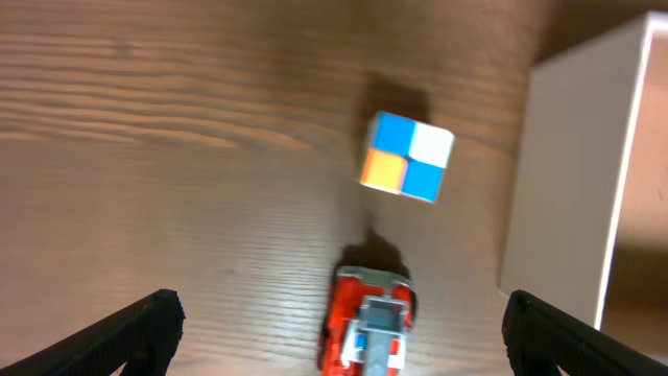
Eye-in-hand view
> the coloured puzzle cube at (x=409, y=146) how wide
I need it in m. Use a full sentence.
To fit around the coloured puzzle cube at (x=409, y=146), the fingers should spread 0.054 m.
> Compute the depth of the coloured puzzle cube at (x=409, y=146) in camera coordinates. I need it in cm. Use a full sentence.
From the viewpoint of this photo, the coloured puzzle cube at (x=409, y=146) is 22.6 cm away.
